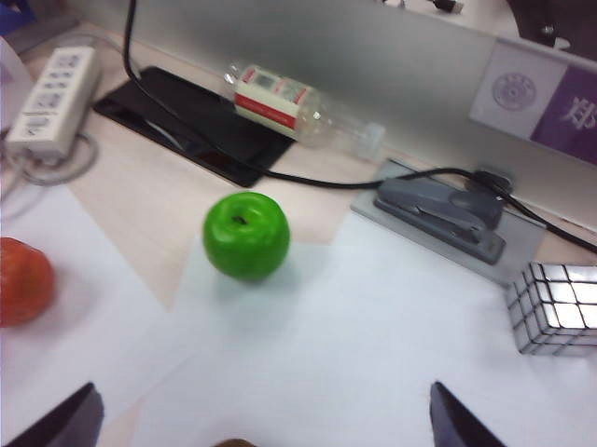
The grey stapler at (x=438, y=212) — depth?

roughly 421 millimetres

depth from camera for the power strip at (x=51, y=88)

roughly 532 millimetres

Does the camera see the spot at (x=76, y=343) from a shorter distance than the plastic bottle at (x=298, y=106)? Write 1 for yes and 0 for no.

1

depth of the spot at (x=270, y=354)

roughly 374 millimetres

